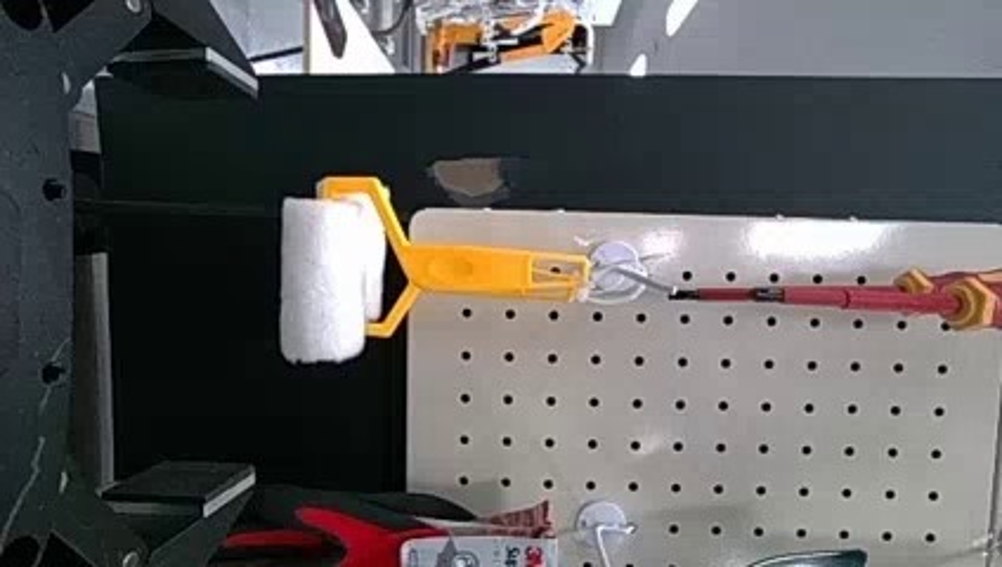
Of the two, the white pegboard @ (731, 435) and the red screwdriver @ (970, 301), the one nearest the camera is the red screwdriver.
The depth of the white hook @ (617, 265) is 334 millimeters.
